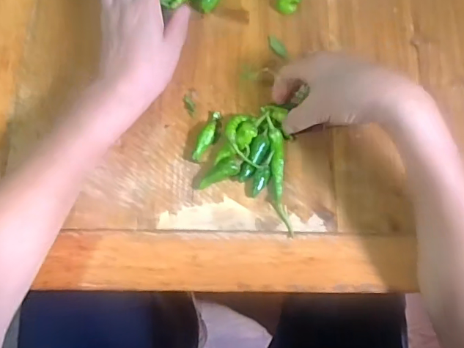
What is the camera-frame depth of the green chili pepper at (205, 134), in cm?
44.7
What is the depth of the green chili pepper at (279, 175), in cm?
43.3
